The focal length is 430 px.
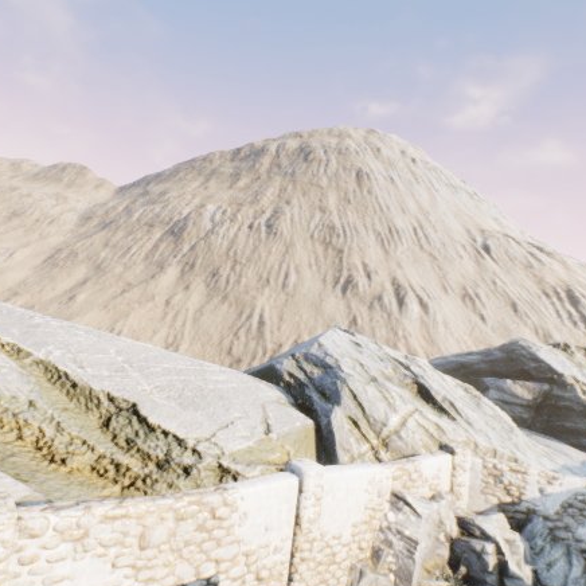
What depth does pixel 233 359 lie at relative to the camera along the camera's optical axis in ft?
132

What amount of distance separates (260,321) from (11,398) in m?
34.1

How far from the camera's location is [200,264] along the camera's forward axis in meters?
53.6

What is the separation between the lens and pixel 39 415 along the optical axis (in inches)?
406

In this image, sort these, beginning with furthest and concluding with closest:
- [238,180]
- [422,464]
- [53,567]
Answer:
[238,180] > [422,464] > [53,567]

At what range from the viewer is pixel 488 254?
63405mm

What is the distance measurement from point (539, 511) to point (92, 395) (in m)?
13.5

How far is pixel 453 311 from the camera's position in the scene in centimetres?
5061

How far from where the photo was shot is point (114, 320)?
42652 millimetres

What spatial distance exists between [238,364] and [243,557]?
102 feet

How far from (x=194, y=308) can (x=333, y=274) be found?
676 inches

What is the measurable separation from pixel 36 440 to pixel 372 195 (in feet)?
209

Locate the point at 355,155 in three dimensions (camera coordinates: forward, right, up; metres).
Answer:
(78.60, 11.10, 25.36)

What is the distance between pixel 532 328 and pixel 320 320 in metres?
23.2

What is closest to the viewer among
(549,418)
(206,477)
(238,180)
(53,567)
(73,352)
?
(53,567)

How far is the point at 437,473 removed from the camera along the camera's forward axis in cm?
1379

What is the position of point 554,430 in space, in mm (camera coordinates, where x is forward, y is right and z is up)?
(26263, 14030, -7344)

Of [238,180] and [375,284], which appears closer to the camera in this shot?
[375,284]

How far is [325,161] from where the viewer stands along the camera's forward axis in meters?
76.5

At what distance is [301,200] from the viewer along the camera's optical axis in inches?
2589

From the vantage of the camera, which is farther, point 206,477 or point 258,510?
point 206,477

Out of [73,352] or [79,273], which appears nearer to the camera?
[73,352]

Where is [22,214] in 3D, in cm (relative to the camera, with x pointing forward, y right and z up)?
(6999, -4803, 1392)
